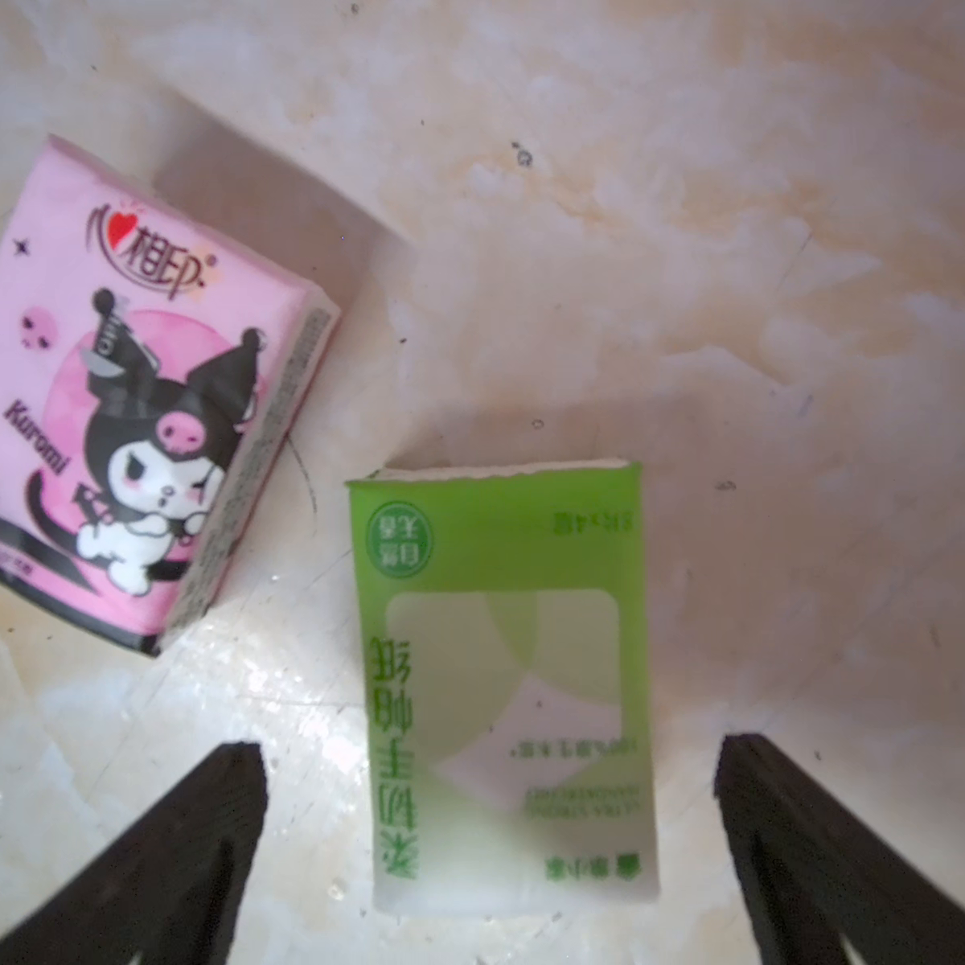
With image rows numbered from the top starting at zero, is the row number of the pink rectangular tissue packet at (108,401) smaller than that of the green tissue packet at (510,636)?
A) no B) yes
B
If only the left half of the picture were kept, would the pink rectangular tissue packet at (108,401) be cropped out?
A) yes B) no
B
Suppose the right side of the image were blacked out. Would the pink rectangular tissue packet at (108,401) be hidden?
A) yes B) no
B
